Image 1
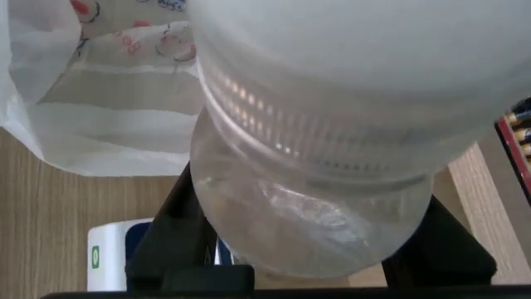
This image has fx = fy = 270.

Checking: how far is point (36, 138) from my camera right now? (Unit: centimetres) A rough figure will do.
The estimated depth of point (36, 138) from the camera is 18 cm.
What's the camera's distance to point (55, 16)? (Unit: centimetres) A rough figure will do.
In camera coordinates, point (55, 16) has a depth of 25 cm.
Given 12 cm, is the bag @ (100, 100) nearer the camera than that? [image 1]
No
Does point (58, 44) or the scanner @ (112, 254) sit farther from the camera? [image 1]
Of the pair point (58, 44) and the scanner @ (112, 254), the one farther out is point (58, 44).
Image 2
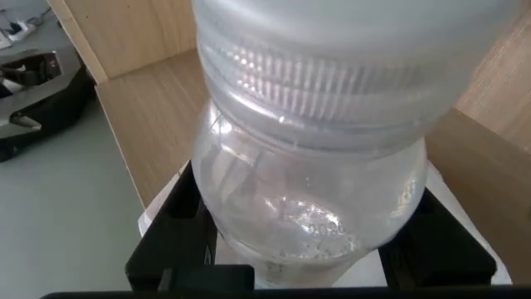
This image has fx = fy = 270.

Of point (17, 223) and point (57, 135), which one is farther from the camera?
Between point (57, 135) and point (17, 223), the greater distance from the camera belongs to point (57, 135).
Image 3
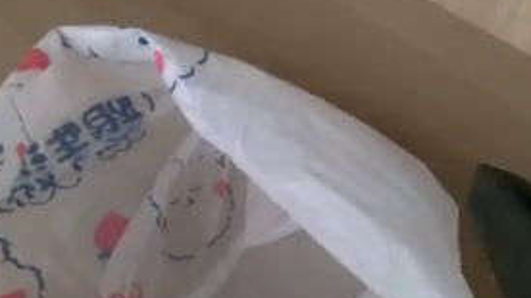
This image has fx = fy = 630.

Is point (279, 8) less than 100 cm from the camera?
Yes
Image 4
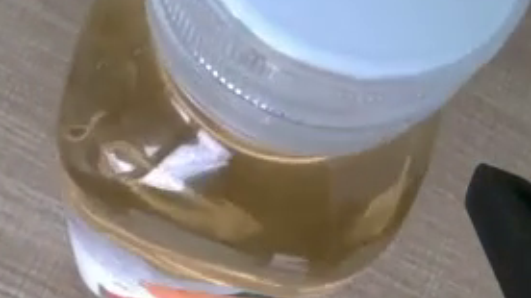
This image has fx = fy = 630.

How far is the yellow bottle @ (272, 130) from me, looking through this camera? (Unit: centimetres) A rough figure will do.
From the lens, the yellow bottle @ (272, 130) is about 7 cm away.
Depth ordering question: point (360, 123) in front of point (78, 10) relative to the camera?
Yes
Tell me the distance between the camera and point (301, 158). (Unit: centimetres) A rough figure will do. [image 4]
The camera sees point (301, 158) at a depth of 8 cm.
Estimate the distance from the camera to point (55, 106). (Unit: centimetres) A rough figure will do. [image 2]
Judging by eye, point (55, 106) is 130 cm from the camera.
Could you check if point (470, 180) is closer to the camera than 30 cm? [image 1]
Yes
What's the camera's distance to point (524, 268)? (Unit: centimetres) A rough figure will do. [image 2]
Looking through the camera, point (524, 268) is about 28 cm away.
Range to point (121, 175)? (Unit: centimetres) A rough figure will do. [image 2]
The camera sees point (121, 175) at a depth of 122 cm.
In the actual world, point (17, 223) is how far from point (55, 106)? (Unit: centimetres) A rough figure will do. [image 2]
Measured in 3D, the distance from point (17, 223) to point (55, 106) is 55 cm.
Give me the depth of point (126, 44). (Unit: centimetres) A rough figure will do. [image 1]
The range from the camera to point (126, 44) is 31 cm.
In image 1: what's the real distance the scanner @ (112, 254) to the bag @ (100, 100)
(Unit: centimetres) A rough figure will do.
Straight-line distance, the scanner @ (112, 254) to the bag @ (100, 100): 16 cm.
